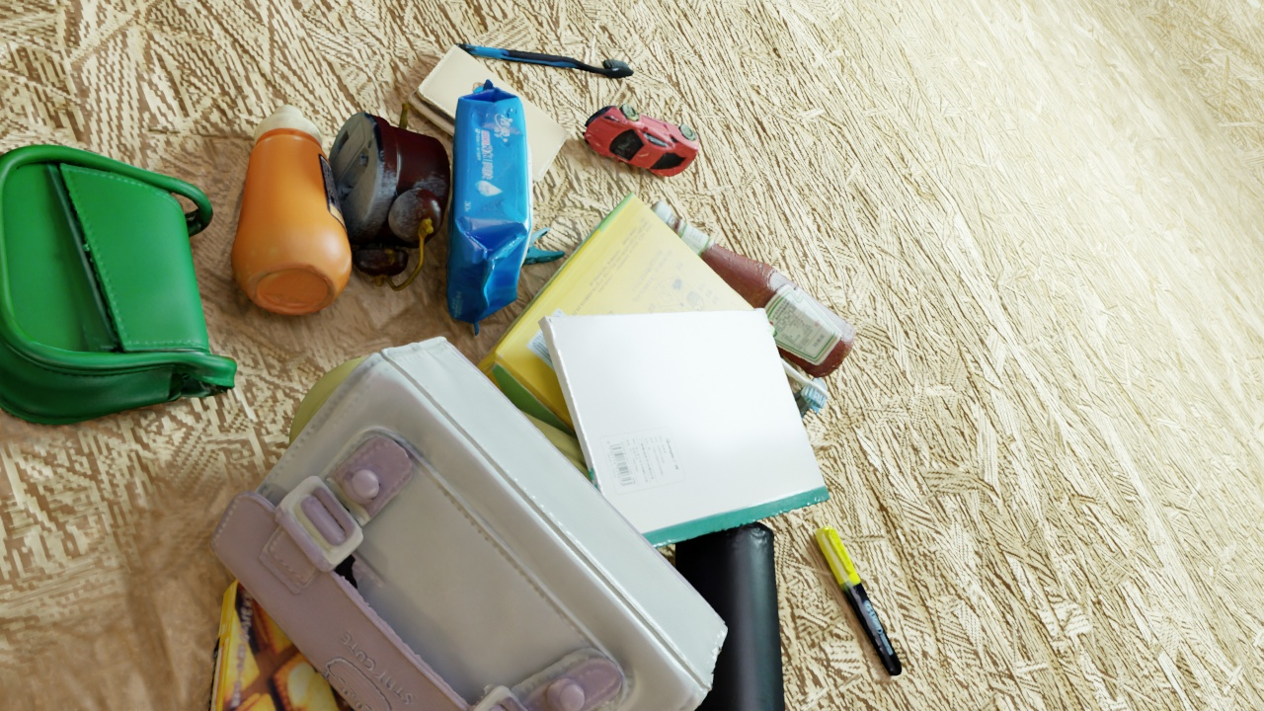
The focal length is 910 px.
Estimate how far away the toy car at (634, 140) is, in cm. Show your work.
Edge pixels: (587, 120), (695, 158)
Real size across the view ≈ 9.8 cm
Apparent size = √((695 - 587)² + (158 - 120)²) = 114 px
Distance from the camera = focal length × real size / apparent size = 910 × 9.8 / 114 = 78.2 cm
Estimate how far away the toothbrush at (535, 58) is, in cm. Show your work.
Edge pixels: (468, 53), (633, 71)
Real size across the view ≈ 14.5 cm
Apparent size = √((633 - 468)² + (71 - 53)²) = 166 px
Distance from the camera = focal length × real size / apparent size = 910 × 14.5 / 166 = 79.5 cm
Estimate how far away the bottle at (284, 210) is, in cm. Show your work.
Edge pixels: (261, 121), (309, 314)
Real size across the view ≈ 12.2 cm
Apparent size = √((309 - 261)² + (314 - 121)²) = 199 px
Distance from the camera = focal length × real size / apparent size = 910 × 12.2 / 199 = 55.8 cm
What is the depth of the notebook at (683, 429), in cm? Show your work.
Edge pixels: (652, 313), (724, 530)
Real size across the view ≈ 14.9 cm
Apparent size = √((724 - 652)² + (530 - 313)²) = 229 px
Distance from the camera = focal length × real size / apparent size = 910 × 14.9 / 229 = 59.2 cm
